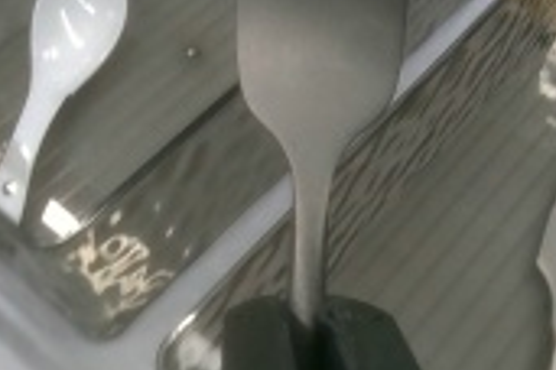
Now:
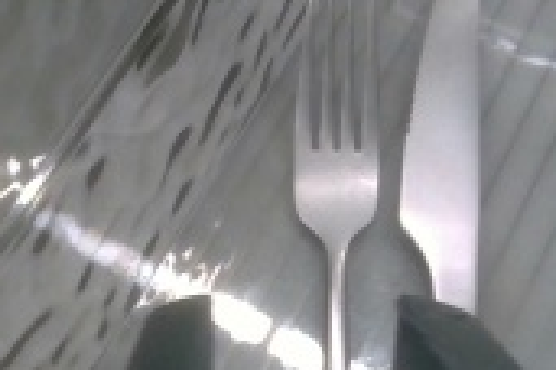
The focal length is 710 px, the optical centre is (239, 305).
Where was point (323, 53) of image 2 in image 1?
[476, 141]
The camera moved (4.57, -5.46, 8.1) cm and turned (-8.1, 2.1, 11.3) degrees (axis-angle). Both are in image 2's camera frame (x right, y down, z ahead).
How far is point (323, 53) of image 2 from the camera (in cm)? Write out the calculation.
In image 1: (476, 141)
Lens distortion: small
Corrected for the turn = (476, 141) rotated by (8.1, -2.1, -11.3) degrees = (410, -9)
Disparity in x = 410 - 323 = 87 px
Pixels from centre = 410 - 239 = 171 px
Depth = (focal length · move right - pixels from centre · move ahead) / disparity = (710 · 4.57 - 171 · 8.1) / 87 = (3244.7 - 1385.1) / 87 = 1859.6 / 87 = 21.4 cm
